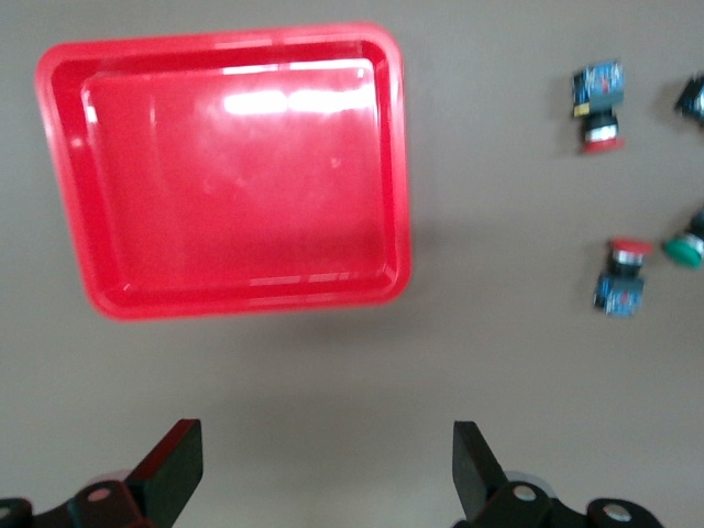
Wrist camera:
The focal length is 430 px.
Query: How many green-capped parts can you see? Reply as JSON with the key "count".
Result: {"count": 1}
Query: What distance separates pixel column 169, row 253 from the camera, in metres? Just the number.
Result: 0.452
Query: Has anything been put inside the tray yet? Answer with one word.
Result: No
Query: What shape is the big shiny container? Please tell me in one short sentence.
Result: It is a rectangle with rounded corners.
